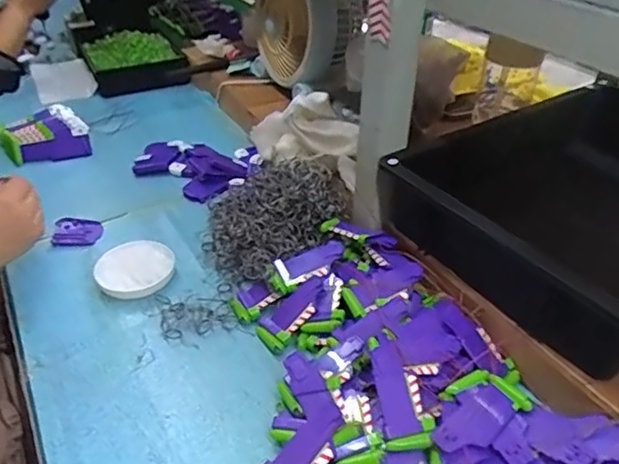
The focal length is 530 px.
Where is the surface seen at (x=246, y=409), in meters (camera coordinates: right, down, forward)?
(-0.059, 0.168, 0.503)

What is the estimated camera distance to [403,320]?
21.05 inches

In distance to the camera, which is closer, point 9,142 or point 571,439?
point 571,439

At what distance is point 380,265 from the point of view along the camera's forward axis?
60.0cm

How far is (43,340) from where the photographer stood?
0.57m

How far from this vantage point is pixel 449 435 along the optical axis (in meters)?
0.45

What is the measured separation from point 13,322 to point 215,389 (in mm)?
247

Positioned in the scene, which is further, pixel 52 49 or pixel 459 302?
pixel 52 49

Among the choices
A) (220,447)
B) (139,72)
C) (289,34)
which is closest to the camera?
(220,447)

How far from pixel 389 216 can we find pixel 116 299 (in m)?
0.34

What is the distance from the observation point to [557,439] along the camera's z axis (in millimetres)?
434

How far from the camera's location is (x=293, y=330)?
56.2 cm

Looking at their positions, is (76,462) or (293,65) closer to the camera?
(76,462)

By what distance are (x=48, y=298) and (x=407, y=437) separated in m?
0.43

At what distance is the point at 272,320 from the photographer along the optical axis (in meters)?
0.58

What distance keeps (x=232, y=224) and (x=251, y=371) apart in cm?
18.9

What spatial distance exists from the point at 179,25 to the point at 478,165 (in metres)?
1.22

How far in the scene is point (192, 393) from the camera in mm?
520

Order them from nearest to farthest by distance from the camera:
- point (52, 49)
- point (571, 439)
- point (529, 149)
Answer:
point (571, 439)
point (529, 149)
point (52, 49)

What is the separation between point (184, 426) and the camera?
49.2 centimetres

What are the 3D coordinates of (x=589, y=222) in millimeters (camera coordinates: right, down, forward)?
(416, -14, 783)

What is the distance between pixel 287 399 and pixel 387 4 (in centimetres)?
38.1

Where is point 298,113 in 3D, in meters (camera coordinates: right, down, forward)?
(-0.015, -0.163, 0.727)
